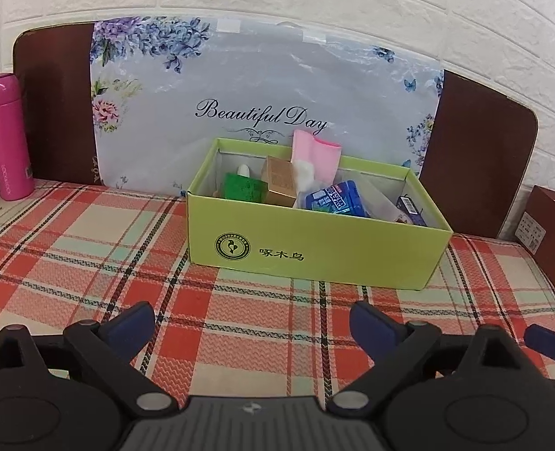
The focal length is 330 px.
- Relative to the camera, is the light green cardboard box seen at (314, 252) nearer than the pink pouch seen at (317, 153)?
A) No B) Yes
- B
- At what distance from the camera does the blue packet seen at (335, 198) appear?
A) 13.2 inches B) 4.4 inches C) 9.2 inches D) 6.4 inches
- A
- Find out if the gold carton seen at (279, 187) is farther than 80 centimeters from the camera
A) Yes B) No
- B
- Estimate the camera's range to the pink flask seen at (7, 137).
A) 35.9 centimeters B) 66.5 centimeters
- A
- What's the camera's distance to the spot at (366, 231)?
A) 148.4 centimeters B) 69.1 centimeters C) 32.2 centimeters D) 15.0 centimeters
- C
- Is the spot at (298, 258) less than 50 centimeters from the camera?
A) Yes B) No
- A
